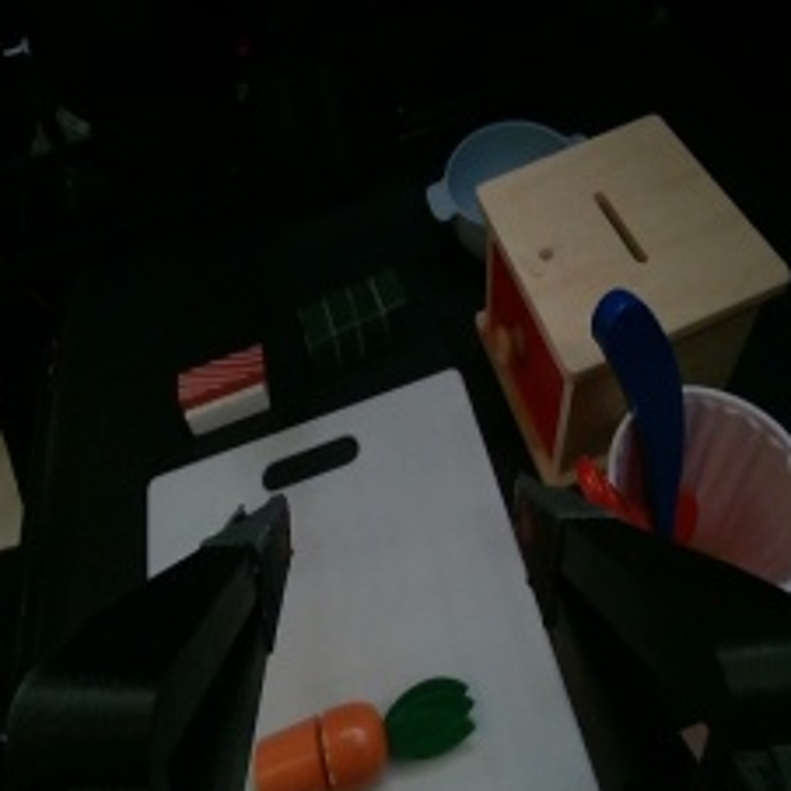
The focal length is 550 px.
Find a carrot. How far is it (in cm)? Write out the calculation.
Position in the image: (330, 754)
Edges: (255, 787), (468, 698)
Apparent size = √((468 - 255)² + (787 - 698)²) = 231 px
Physical size ≈ 13.3 cm
Distance = focal length × physical size / apparent size = 550 × 13.3 / 231 = 31.7 cm
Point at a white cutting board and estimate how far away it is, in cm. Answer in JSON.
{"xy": [365, 561], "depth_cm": 41.2}
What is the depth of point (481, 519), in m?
0.41
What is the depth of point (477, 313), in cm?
49.6
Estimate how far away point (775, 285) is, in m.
0.33
